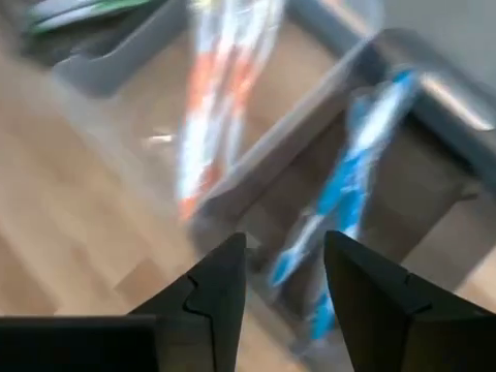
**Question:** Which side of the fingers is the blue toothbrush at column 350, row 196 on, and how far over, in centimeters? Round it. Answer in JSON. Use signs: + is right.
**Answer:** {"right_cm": 6}

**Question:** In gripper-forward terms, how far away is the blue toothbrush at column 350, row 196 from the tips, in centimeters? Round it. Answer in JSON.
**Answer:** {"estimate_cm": 12}

